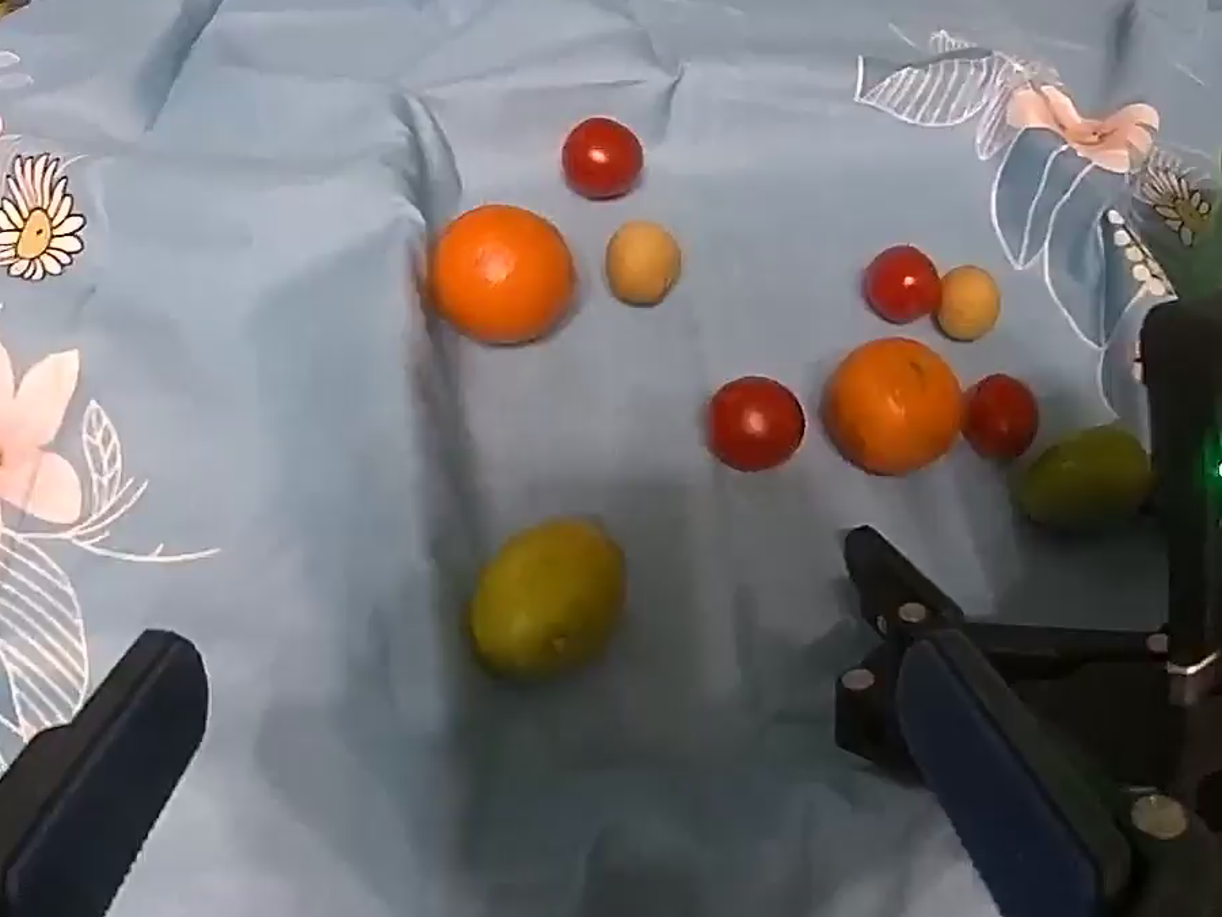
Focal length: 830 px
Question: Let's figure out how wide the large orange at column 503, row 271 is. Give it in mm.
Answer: 46

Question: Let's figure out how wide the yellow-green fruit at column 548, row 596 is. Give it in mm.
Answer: 37

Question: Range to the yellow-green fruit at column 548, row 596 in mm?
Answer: 190

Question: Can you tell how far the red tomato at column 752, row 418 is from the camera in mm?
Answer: 234

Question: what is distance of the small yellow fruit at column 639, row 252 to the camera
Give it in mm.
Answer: 268

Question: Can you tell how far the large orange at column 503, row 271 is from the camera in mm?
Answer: 251

